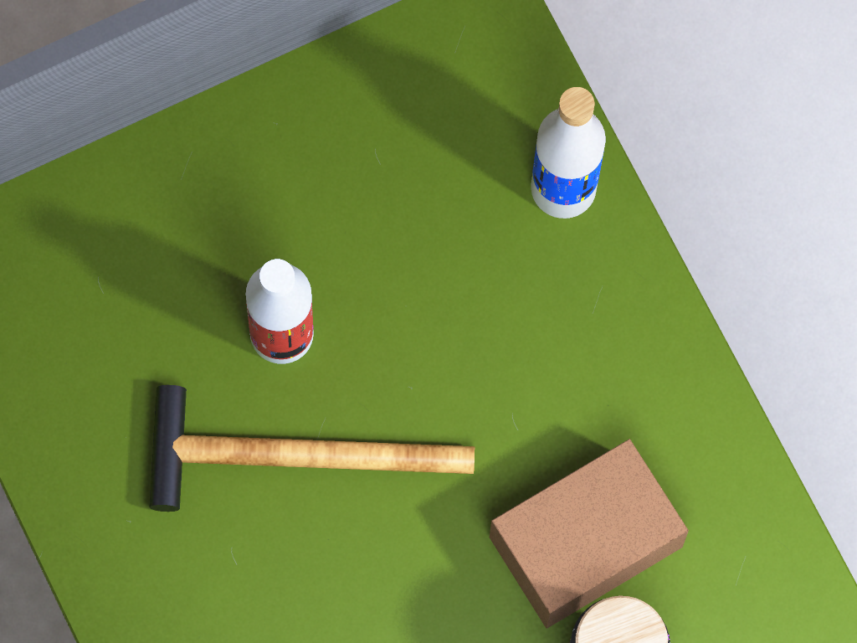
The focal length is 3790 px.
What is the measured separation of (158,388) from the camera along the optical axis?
3.39 metres

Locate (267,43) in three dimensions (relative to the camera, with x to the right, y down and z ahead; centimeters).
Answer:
(-14.7, -25.4, 345.5)

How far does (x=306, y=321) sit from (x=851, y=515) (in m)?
0.90

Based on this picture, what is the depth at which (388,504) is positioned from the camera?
3.39 metres

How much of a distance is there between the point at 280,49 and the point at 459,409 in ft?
1.23

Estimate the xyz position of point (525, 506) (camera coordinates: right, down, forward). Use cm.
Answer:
(8.5, 16.2, 331.8)

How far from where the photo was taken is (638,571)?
3.36 meters

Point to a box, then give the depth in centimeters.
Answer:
(587, 533), 331.2 centimeters

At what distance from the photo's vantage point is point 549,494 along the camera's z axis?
3321 millimetres

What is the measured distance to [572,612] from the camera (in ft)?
11.02

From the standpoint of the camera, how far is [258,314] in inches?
129.86

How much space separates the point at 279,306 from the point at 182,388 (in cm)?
16.1

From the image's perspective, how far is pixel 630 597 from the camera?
10.551 feet

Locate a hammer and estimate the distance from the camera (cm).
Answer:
(277, 452), 337.3 cm

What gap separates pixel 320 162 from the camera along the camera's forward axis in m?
3.48

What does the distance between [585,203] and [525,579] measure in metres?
0.36
